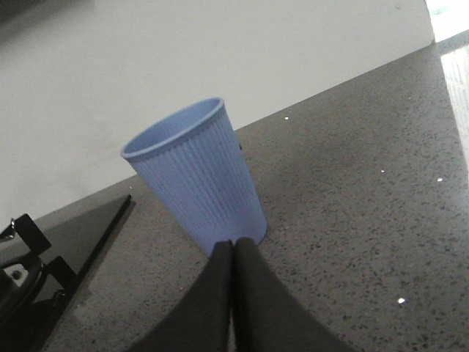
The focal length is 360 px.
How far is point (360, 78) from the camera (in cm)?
50.3
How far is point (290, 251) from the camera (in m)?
0.25
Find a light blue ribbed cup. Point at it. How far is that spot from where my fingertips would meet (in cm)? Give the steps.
Where the fingertips would meet: pixel (239, 265), depth ≈ 11.7 cm
Light blue ribbed cup: pixel (187, 158), depth ≈ 22.9 cm
Ahead = object depth - fingertip depth = 22.9 - 11.7 = 11.2 cm
Right of the fingertips ≈ -3.2 cm
Down from the fingertips ≈ -3.8 cm
Distance = √(ahead² + right² + down²) = √(11.2² + (-3.2)² + (-3.8)²) = 12.3 cm
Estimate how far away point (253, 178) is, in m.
0.38
